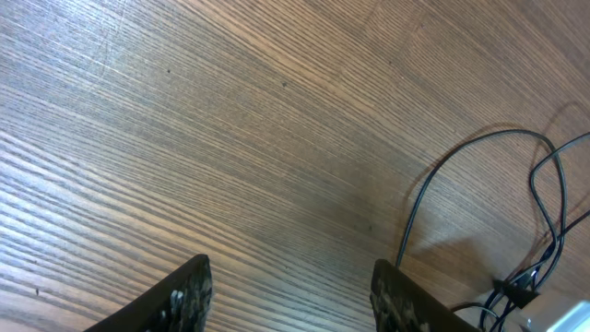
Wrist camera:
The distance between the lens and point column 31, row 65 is 0.177 metres.
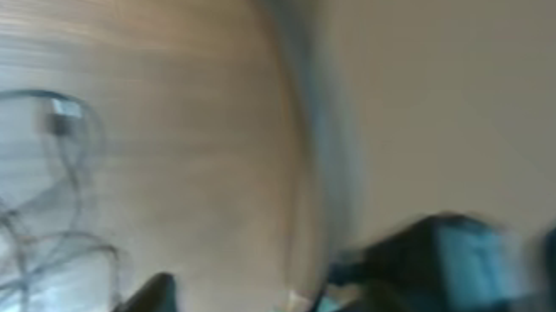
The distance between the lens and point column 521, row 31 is 0.800 metres.
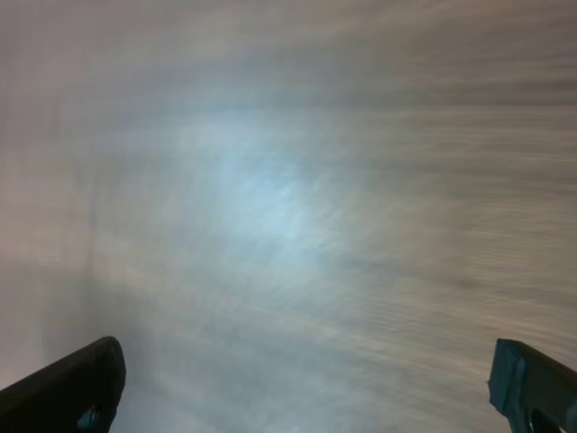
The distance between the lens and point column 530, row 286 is 0.187 metres.
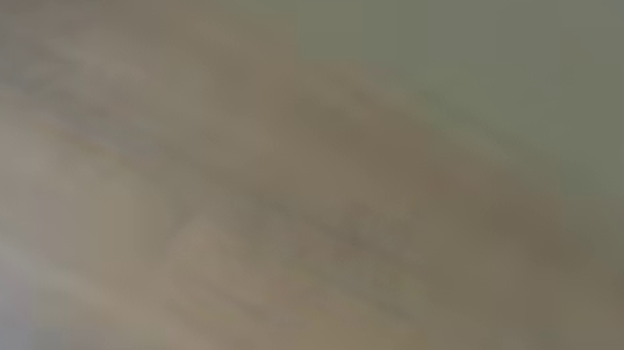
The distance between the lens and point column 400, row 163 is 0.570 metres.
